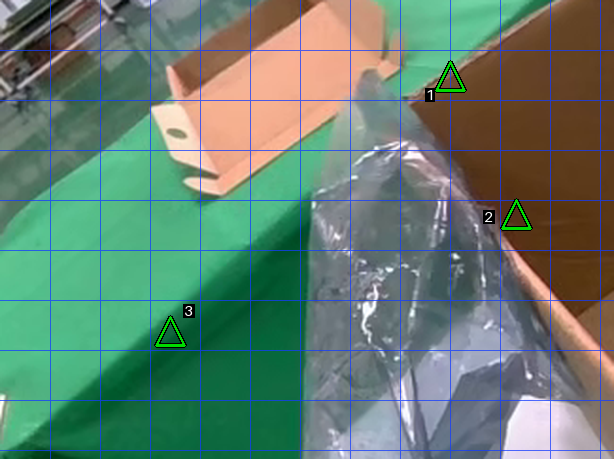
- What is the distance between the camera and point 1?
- I'd say 11.9in.
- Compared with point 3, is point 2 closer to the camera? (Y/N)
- Y
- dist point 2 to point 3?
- Somewhere around 16.9in.
